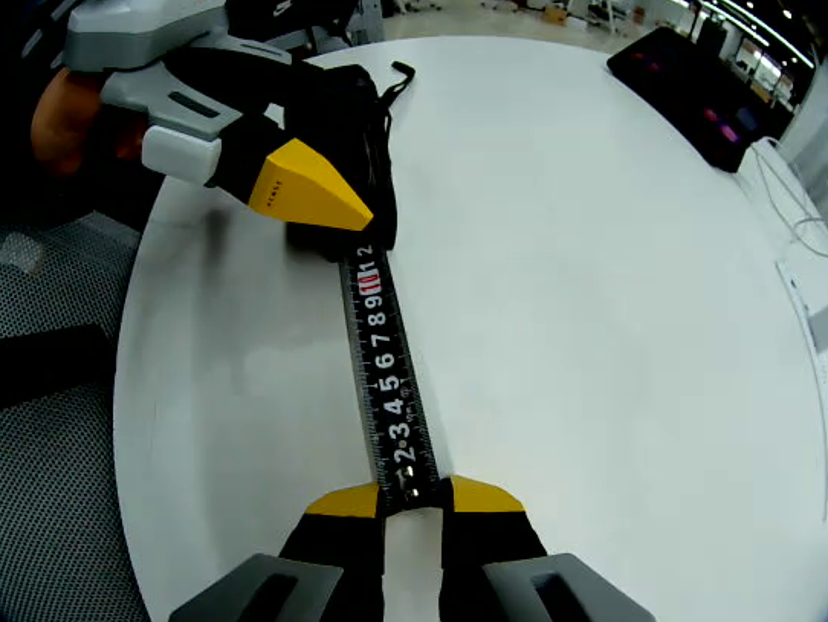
Determine the physical width of the black tape measure. (Unit: cm) Leave out the unit.
2.3
What distance is the black tape measure from the camera at in cm? Leave out the unit.
11.8
